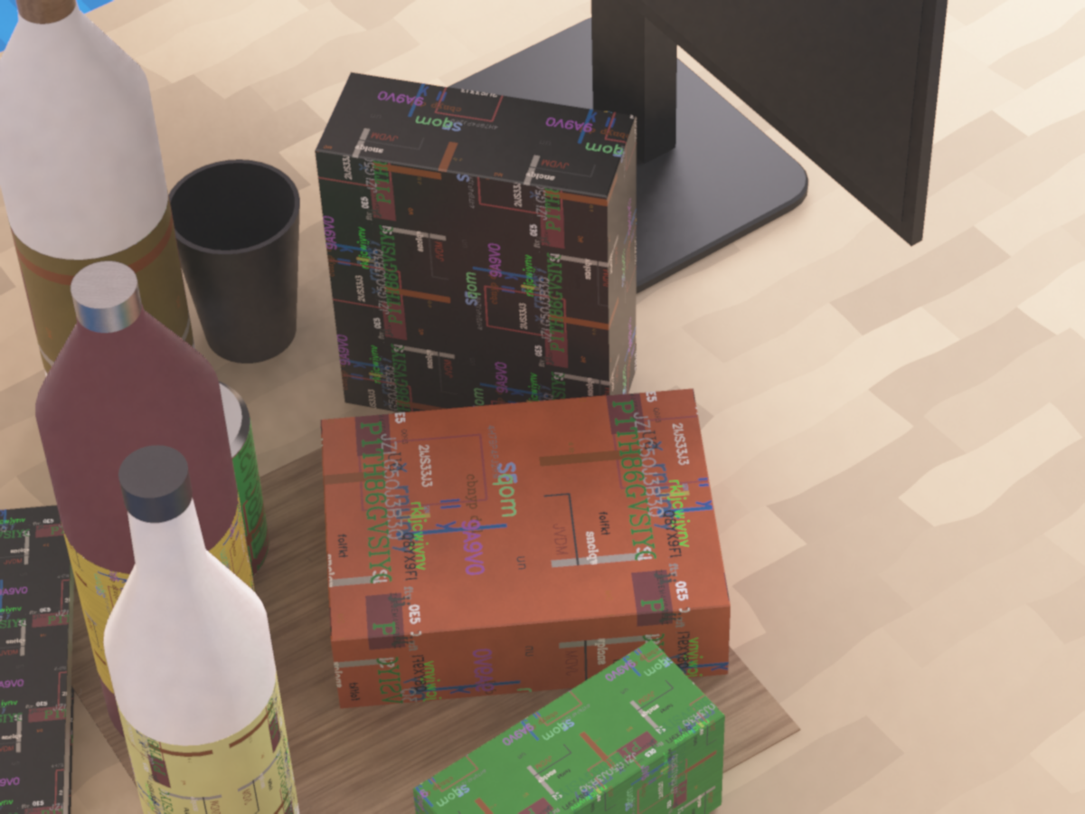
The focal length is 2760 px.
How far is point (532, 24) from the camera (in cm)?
184.5
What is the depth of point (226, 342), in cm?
163.1
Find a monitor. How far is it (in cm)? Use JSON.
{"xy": [783, 69], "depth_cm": 152.0}
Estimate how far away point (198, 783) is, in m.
1.301
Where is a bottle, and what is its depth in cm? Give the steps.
Pixel: (193, 661)
Edges: (105, 649), (266, 622)
Span in pixels = sqrt((266 - 105)^2 + (649 - 622)^2) = 163 px
True span: about 7.4 cm
Depth = focal length * true span / span in pixels = 2760 * 7.4 / 163 = 125.3 cm
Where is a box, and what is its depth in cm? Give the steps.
Pixel: (519, 546)
Edges: (328, 564), (717, 530)
Span in pixels = sqrt((717 - 328)^2 + (564 - 530)^2) = 390 px
True span: about 20.8 cm
Depth = focal length * true span / span in pixels = 2760 * 20.8 / 390 = 147.2 cm
